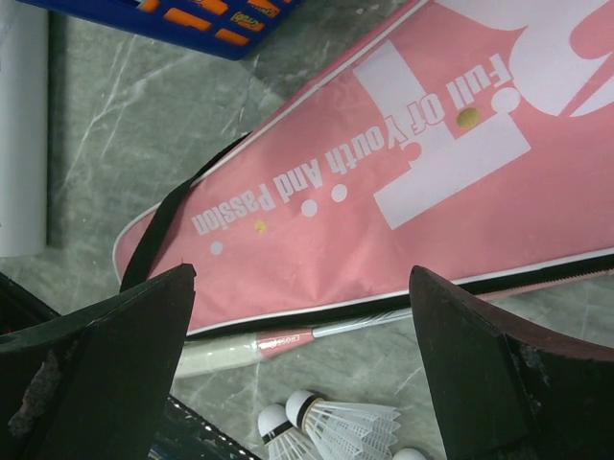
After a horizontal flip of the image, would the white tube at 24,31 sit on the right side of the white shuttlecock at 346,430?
Yes
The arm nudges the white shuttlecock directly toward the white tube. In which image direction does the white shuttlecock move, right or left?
Left
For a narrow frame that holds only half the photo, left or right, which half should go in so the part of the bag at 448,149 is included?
Right
